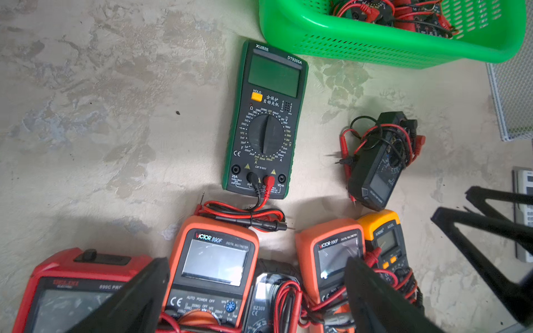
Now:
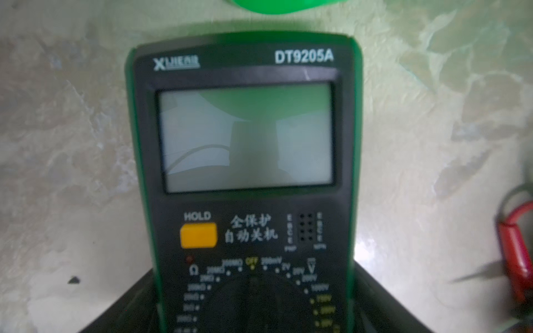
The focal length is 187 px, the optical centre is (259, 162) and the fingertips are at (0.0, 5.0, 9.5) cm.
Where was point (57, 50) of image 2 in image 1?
[200, 23]
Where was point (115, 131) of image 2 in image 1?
[214, 59]
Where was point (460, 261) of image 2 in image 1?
[328, 148]
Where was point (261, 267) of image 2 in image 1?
[272, 114]
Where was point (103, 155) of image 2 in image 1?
[206, 66]
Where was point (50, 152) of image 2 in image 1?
[184, 57]
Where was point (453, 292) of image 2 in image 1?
[325, 160]
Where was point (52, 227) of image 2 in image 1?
[174, 87]
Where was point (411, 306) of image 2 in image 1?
[311, 162]
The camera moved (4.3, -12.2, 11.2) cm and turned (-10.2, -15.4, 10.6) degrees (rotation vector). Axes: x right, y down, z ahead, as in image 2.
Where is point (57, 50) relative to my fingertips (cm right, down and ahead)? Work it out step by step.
In image 1: (200, 23)
Lens distortion: small
Corrected for the turn = (200, 23) rotated by (10.2, 15.4, -10.6) degrees = (218, -13)
Parallax in x = 218 − 57 = 161 px
Pixels from centre = 218 − 259 = -41 px
Depth = (focal length × move right − pixels from centre × move ahead) ÷ parallax = (187 × 4.3 − (-41) × 11.2) ÷ 161 = (804.1 − (-459.2)) ÷ 161 = 1263.3 ÷ 161 = 7.8 cm
Right of the camera ≈ -8.5 cm
Down from the camera ≈ -4.4 cm
Offset = (right, down, depth) − fingertips = (-8.5, -4.4, 7.8) − (0.0, 5.0, 9.5) = (-8.5, -9.4, -1.7) cm
Between the fingers? no
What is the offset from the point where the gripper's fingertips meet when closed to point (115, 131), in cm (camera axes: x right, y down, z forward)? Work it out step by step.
In image 1: (214, 59)
Lens distortion: small
Corrected for the turn = (214, 59) rotated by (10.2, 15.4, -10.6) degrees = (240, 23)
Parallax in x = 240 − 115 = 125 px
Pixels from centre = 240 − 259 = -19 px
Depth = (focal length × move right − pixels from centre × move ahead) ÷ parallax = (187 × 4.3 − (-19) × 11.2) ÷ 125 = (804.1 − (-212.8)) ÷ 125 = 1016.9 ÷ 125 = 8.1 cm
Right of the camera = (x − centre x) × depth ÷ focal length = (115 − 259) × 8.1 ÷ 187 = -6.2 cm
Down from the camera = (y − centre y) × depth ÷ focal length = (131 − 162) × 8.1 ÷ 187 = -1.3 cm
Offset = (right, down, depth) − fingertips = (-6.2, -1.3, 8.1) − (0.0, 5.0, 9.5) = (-6.2, -6.3, -1.4) cm
Between the fingers? no
